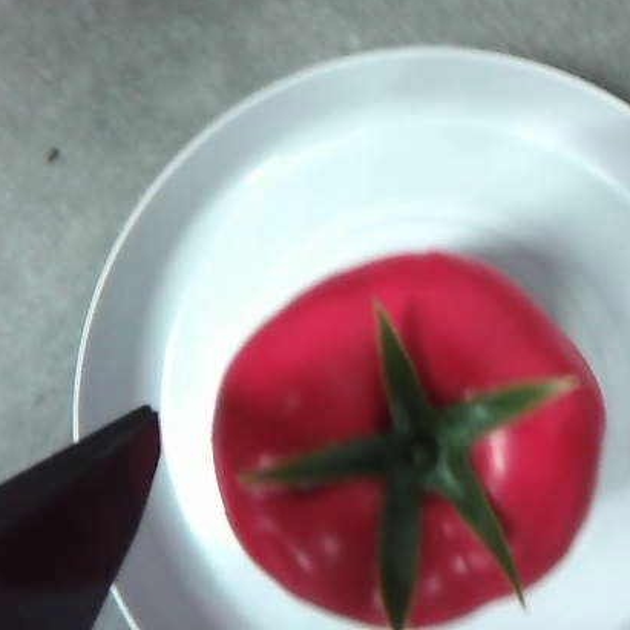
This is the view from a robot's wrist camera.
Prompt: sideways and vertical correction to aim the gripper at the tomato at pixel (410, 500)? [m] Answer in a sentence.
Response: 0.001 meters right and 0.013 meters down should do it.

